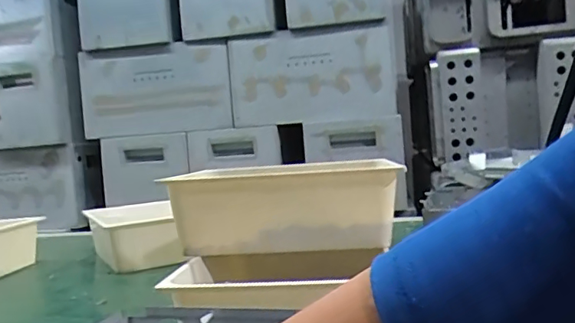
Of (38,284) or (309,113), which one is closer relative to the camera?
(38,284)

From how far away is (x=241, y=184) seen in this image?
0.713 metres

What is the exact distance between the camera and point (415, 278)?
0.689ft

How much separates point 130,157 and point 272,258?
1.020 meters

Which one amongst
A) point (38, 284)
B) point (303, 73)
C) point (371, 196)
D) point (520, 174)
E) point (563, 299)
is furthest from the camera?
point (303, 73)

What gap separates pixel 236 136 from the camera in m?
1.690

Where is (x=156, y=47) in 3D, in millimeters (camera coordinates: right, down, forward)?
(-400, -351, 1608)

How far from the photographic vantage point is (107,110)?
1.562 meters

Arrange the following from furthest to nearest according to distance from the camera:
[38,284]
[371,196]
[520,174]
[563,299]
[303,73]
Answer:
[303,73] > [38,284] > [371,196] > [520,174] > [563,299]

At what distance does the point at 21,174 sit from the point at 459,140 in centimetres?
131.3

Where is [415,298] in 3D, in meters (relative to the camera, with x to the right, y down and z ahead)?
(0.050, 0.053, 0.204)

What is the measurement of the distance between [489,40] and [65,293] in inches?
50.85

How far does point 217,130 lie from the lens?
1675 millimetres

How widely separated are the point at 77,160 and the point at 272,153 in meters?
0.621

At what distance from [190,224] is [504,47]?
1.185 metres

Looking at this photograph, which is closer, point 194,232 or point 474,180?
point 194,232

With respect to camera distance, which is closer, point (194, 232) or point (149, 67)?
point (194, 232)

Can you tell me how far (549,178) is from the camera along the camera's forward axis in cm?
20.4

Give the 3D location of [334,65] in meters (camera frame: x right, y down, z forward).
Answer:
(0.135, -0.275, 1.500)

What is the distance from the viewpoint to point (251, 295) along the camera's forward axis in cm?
59.3

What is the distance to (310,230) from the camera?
2.358 feet

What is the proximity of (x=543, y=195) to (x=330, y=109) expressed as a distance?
4.600ft

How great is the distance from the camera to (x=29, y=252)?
115.3cm
